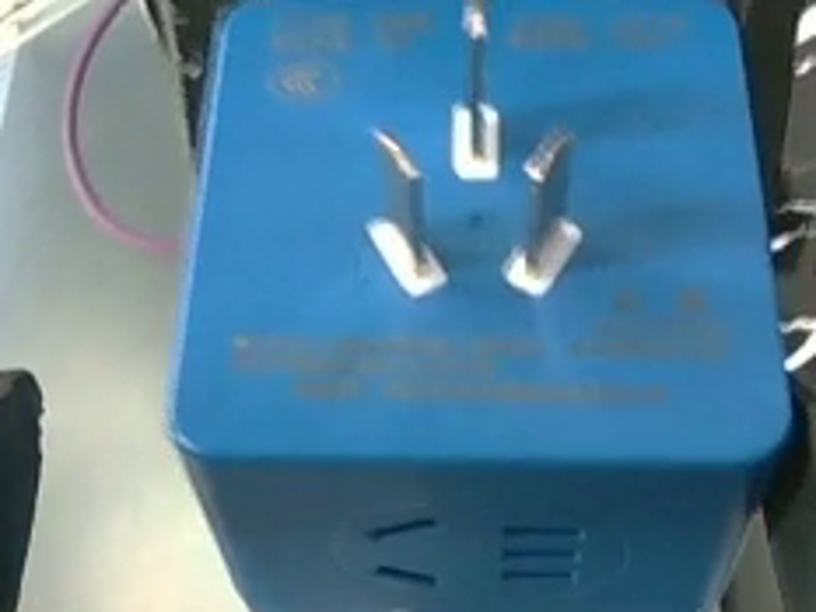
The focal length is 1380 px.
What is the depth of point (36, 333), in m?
0.762
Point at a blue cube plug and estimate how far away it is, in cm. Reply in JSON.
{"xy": [481, 386], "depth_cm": 12.7}
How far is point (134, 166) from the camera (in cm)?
77.4
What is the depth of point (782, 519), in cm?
13.8
